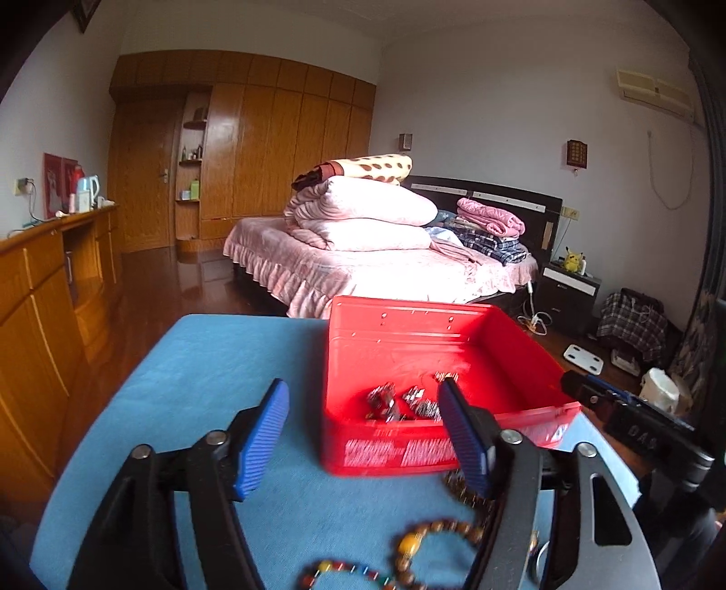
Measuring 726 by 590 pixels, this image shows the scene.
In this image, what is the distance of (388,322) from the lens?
39.7 cm

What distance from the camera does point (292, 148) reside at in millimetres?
3029

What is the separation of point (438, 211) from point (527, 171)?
1031 mm

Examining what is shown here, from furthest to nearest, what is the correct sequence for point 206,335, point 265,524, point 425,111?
point 425,111, point 206,335, point 265,524

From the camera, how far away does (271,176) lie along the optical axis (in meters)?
3.04

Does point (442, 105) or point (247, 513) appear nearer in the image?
point (247, 513)

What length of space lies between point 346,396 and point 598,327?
7.381 ft

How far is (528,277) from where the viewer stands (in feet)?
6.17

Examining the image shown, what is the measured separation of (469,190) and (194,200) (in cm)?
309.1

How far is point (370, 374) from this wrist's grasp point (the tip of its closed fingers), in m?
0.21

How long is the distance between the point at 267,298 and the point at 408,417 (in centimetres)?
168.4

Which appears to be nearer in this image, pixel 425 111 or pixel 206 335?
pixel 206 335

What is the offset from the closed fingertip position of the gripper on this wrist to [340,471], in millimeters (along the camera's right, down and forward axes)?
(-17, 93, 62)

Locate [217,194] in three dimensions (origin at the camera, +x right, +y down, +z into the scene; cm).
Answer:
(-169.7, -132.9, 273.1)

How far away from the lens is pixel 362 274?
0.97 metres

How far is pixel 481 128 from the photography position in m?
2.28

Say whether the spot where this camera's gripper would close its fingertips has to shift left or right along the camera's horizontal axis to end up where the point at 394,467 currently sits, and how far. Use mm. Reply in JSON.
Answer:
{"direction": "right", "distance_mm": 25}

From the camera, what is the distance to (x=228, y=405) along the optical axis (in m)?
0.25

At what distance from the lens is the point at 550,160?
1835mm

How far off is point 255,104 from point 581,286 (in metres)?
3.79

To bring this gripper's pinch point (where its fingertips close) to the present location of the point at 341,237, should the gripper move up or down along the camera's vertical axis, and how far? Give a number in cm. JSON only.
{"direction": "up", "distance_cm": 33.1}

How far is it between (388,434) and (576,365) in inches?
69.36

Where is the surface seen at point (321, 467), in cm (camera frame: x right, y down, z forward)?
(-3.4, 13.1, 20.2)

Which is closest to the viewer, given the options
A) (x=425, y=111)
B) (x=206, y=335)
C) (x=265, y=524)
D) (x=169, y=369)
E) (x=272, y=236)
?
(x=265, y=524)

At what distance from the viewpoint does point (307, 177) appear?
1.18m

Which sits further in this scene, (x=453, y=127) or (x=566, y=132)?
(x=453, y=127)

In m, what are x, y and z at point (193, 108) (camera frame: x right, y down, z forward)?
(-2.039, -2.418, 2.221)
